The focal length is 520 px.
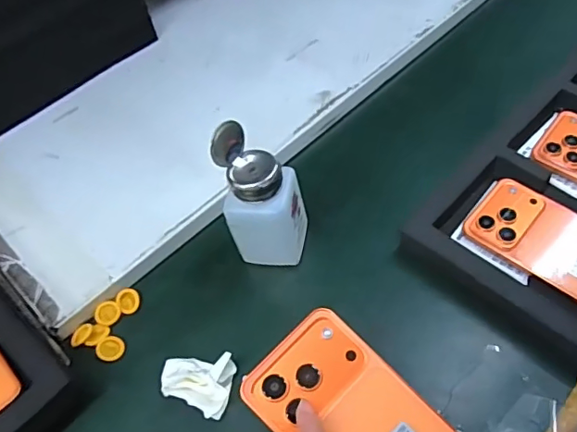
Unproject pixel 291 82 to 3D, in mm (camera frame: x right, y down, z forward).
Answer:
(7, -144, 575)

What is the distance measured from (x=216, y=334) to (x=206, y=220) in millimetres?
104

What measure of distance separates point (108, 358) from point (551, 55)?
0.523m

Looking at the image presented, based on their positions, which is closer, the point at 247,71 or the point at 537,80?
the point at 537,80

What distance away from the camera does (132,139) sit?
1.835 ft

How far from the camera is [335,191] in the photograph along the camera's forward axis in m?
0.488

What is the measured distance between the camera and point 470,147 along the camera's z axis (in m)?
0.475

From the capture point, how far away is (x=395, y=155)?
494mm

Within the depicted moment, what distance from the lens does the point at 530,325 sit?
40.2cm

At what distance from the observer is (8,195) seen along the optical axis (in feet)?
1.789

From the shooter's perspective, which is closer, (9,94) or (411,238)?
(411,238)

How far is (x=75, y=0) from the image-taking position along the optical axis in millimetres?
587

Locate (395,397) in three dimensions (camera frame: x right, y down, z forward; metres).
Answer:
(0.067, 0.113, 0.309)

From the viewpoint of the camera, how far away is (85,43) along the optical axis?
615 millimetres

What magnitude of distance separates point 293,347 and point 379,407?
2.55 inches

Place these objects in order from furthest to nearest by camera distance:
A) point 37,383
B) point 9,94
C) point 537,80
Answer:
point 9,94 → point 537,80 → point 37,383

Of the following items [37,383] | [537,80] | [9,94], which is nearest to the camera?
[37,383]

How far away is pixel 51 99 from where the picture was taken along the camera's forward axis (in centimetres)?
62.0

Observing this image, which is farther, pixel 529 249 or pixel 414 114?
pixel 414 114

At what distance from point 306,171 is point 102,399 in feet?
0.849

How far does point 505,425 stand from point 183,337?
0.265 meters

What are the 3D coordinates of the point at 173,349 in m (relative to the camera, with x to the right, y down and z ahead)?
(-0.091, 0.110, 0.433)

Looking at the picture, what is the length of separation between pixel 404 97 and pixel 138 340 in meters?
0.347
